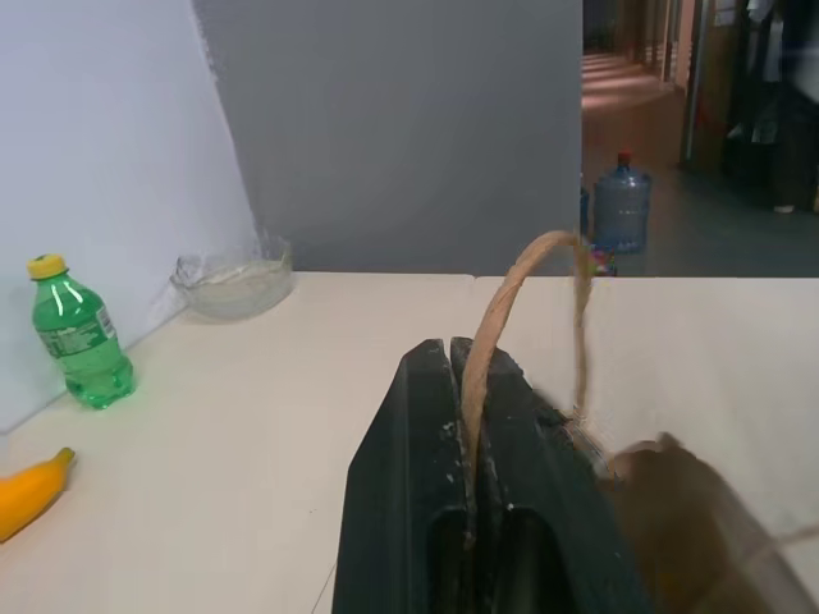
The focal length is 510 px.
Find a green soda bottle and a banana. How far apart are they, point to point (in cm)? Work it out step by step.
Green soda bottle: at (78, 338), depth: about 49.2 cm
Banana: at (27, 493), depth: about 39.0 cm
Gap across the image: about 11.8 cm
Depth gap = 49.2 - 39.0 = 10.2 cm
Distance = sqrt(gap across the image^2 + depth gap^2) = sqrt(11.8^2 + 10.2^2) = 15.6 cm
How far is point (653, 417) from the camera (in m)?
0.401
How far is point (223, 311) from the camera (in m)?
0.660
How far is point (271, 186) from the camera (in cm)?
82.9
